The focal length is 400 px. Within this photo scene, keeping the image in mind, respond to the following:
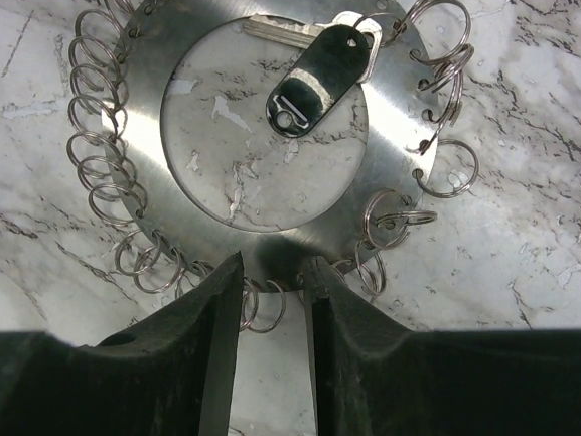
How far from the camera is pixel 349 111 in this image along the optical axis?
15.8 centimetres

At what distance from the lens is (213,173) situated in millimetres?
170

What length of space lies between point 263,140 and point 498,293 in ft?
0.379

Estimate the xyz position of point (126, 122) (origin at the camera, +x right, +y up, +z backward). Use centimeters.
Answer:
(-7.1, 4.1, -17.0)

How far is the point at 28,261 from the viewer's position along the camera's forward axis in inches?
7.46

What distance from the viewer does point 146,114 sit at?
0.169m

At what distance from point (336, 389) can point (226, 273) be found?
0.060m

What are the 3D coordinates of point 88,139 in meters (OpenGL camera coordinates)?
(-0.090, 0.035, -0.175)

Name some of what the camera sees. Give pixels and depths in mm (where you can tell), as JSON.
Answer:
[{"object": "keyring", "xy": [138, 81]}, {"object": "black-tagged key", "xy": [317, 76], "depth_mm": 152}]

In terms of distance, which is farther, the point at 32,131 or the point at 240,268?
the point at 32,131

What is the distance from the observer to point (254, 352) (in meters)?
0.181

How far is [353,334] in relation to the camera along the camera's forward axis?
2.96 inches

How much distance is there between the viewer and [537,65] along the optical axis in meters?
0.146

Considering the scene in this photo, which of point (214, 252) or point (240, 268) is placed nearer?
point (240, 268)

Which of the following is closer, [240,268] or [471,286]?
[240,268]

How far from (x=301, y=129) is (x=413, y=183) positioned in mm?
50

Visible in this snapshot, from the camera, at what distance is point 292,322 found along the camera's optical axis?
176mm

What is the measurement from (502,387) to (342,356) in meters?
0.033
